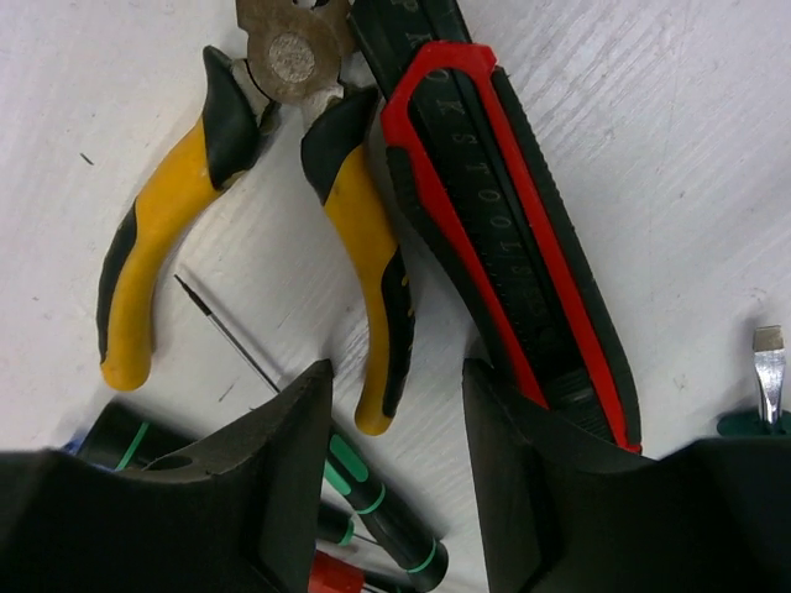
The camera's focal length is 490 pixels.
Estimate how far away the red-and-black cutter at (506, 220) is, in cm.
11.1
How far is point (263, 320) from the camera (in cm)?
14.0
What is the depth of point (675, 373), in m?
0.150
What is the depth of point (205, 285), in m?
0.134
